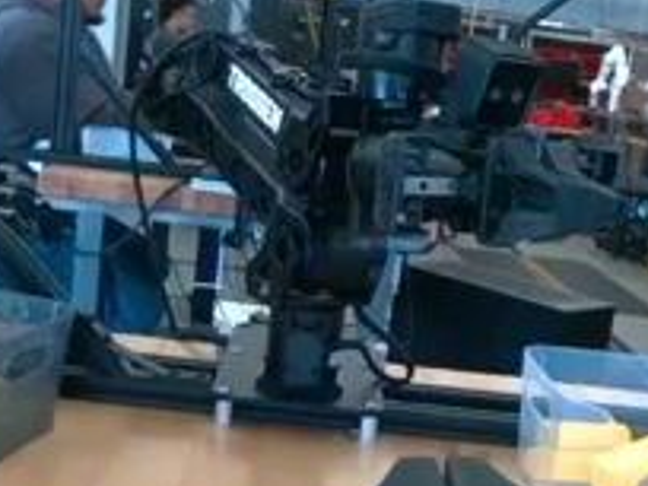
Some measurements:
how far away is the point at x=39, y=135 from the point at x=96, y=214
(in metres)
0.29

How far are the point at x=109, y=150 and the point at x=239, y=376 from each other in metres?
1.50

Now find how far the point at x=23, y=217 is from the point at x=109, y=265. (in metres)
0.19

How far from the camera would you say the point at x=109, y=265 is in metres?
2.14

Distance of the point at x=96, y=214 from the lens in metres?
2.04

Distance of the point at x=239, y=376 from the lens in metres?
0.78

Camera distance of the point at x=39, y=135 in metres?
2.22

